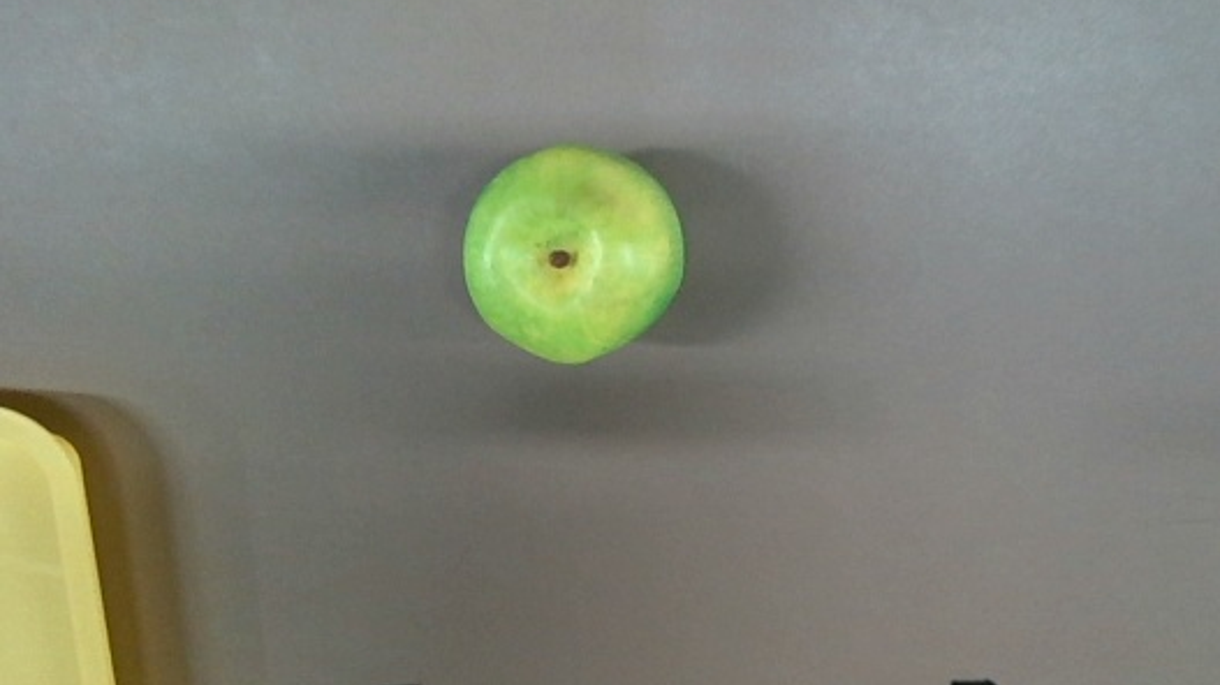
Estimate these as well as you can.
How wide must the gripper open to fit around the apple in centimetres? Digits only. 7.9
